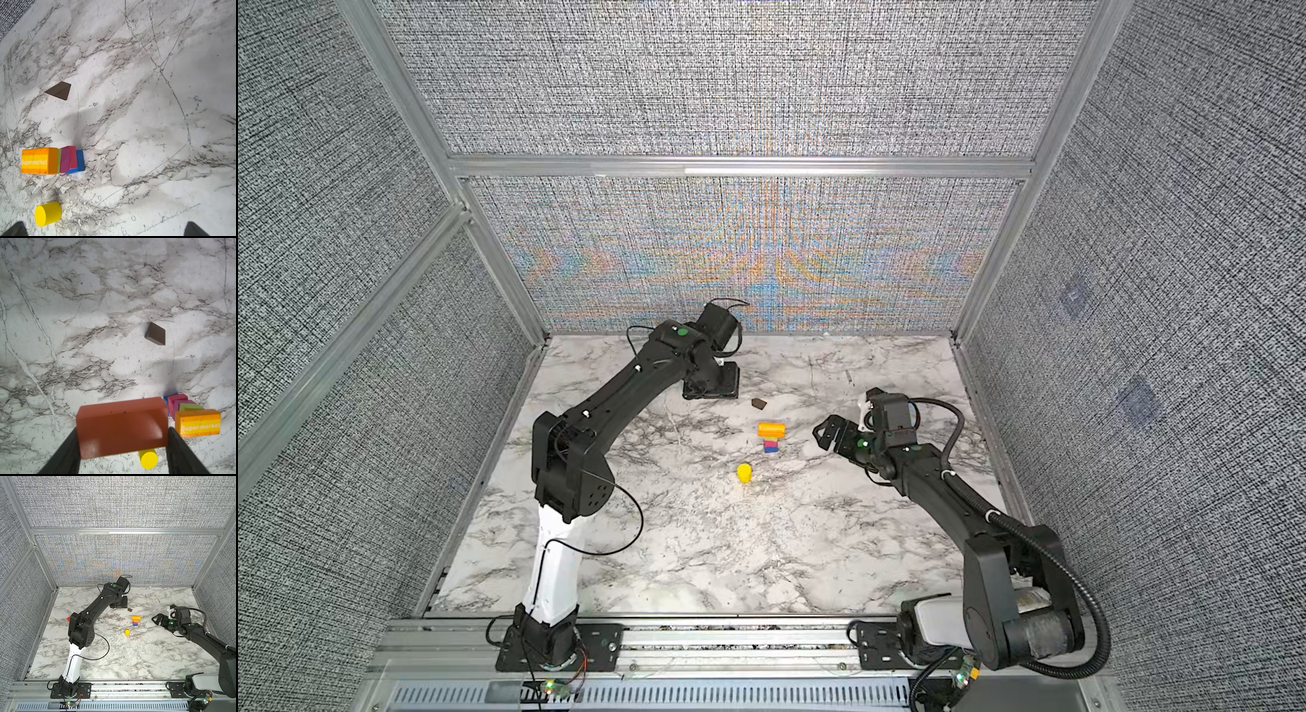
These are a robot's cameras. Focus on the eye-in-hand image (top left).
* **side offset the orange block at (39, 161) (m; count left as positive):** 0.075
